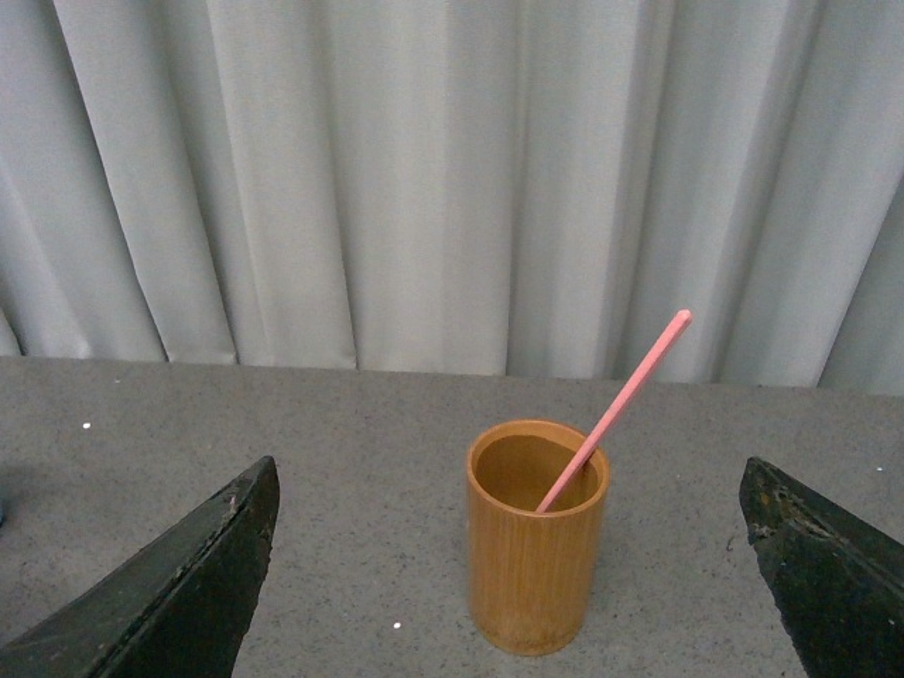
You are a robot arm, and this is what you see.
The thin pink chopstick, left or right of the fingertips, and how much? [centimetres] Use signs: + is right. 11.2
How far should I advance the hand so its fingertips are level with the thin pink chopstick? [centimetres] 18.7
